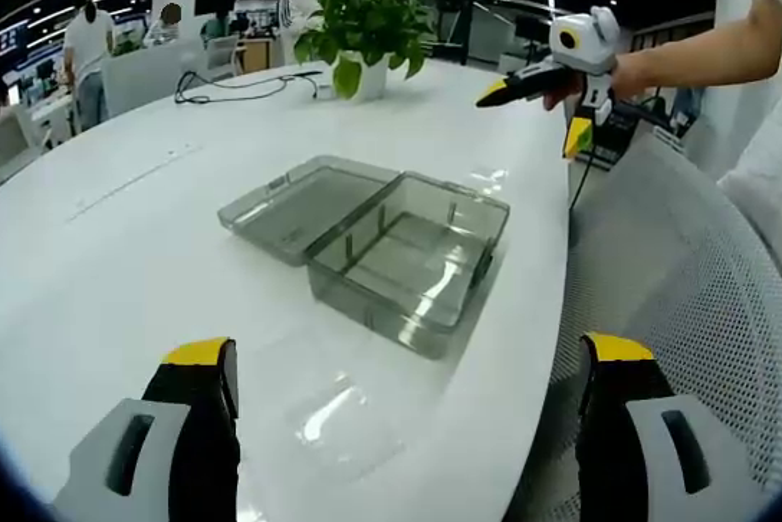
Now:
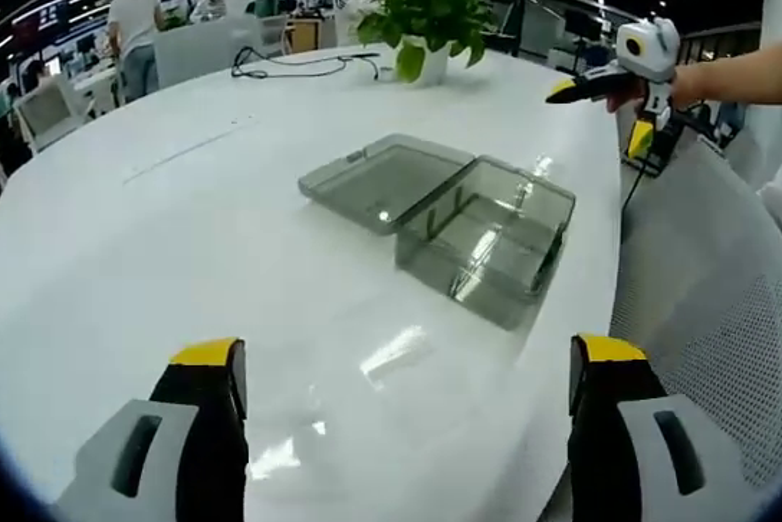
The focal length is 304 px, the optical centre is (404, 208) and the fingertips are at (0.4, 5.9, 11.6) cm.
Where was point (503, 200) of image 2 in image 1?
[433, 216]
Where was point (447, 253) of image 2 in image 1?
[366, 281]
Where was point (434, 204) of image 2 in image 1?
[352, 229]
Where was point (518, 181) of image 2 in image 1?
[446, 196]
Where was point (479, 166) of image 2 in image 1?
[403, 182]
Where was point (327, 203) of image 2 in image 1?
[244, 235]
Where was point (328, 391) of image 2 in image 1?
[248, 431]
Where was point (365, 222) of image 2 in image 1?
[279, 253]
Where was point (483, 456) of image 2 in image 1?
[417, 492]
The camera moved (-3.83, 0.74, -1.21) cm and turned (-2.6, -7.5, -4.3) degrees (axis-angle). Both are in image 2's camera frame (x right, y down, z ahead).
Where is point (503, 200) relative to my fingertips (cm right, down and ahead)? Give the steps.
Same point in image 1: (433, 216)
Lens distortion: too large to triangulate
Estimated depth ~ 33.1 cm
Right of the camera ~ 11.2 cm
Down from the camera ~ -0.9 cm
Offset = (right, down, depth) - fingertips = (11.2, -0.9, 33.1) - (0.4, 5.9, 11.6) = (10.8, -6.8, 21.5) cm
If I closed now, would that point be between the fingertips? no
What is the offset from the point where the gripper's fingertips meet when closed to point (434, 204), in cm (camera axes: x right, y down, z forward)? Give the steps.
Same point in image 1: (352, 229)
Lens distortion: small
Corrected for the turn = (352, 229) rotated by (2.6, 7.5, 4.3) degrees = (391, 213)
Shift in x = 391 - 434 = -43 px
Pixels from centre = 391 - 404 = -13 px
Depth = (focal length * move right - pixels from centre * move ahead) / shift = (304 * (-3.83) - (-13) * (-1.21)) / (-43) = (-1164.32 - 15.73) / (-43) = -1180.05 / (-43) = 27.4 cm
Right of the camera = (x - centre x) * depth / focal length = (434 - 404) * 27.4 / 304 = 2.7 cm
Down from the camera = (y - centre y) * depth / focal length = (204 - 208) * 27.4 / 304 = -0.4 cm
Offset = (right, down, depth) - fingertips = (2.7, -0.4, 27.4) - (0.4, 5.9, 11.6) = (2.3, -6.3, 15.8) cm
If I closed now, would that point be between the fingertips? no
